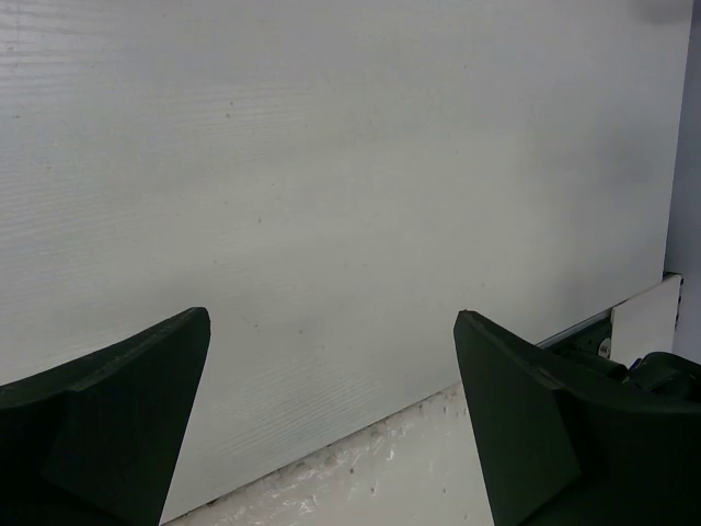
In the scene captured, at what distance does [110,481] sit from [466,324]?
103mm

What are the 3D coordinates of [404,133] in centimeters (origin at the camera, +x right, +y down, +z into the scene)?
(4.6, -10.6, 33.1)

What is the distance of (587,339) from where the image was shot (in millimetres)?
522

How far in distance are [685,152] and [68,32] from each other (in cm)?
72.0

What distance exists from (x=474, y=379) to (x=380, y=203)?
0.729 feet

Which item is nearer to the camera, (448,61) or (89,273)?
(89,273)

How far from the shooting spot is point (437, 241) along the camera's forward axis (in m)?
0.371

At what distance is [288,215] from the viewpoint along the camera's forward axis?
0.294 m

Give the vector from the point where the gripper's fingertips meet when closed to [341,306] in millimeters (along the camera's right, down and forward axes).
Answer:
(2, 11, 183)

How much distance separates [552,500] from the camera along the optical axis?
0.078 metres

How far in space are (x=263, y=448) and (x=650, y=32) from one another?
594 mm

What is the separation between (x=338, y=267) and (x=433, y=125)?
13.9 cm

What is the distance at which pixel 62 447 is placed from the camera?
7.5 centimetres

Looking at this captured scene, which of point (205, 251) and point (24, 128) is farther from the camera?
point (205, 251)

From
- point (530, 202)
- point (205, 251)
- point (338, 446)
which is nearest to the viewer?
point (205, 251)

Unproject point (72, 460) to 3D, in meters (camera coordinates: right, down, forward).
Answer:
(-0.050, 0.035, 0.077)

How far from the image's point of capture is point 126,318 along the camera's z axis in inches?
9.96

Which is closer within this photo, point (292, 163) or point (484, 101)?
point (292, 163)

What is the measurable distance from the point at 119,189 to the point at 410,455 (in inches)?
13.24

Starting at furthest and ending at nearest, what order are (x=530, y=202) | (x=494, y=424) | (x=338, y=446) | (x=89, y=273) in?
(x=530, y=202)
(x=338, y=446)
(x=89, y=273)
(x=494, y=424)

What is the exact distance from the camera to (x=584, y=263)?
0.500 m

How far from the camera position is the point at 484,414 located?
0.117 m

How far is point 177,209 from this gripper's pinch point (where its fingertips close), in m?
0.153

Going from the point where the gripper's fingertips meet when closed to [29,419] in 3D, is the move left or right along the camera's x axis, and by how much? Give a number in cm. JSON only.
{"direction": "left", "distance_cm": 4.4}

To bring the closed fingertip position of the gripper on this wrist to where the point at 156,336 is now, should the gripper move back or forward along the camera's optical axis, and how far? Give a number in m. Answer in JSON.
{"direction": "back", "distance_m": 0.036}

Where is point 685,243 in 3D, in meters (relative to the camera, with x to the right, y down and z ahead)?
(0.505, -0.038, 0.630)

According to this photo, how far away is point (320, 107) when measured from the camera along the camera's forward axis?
29.1cm
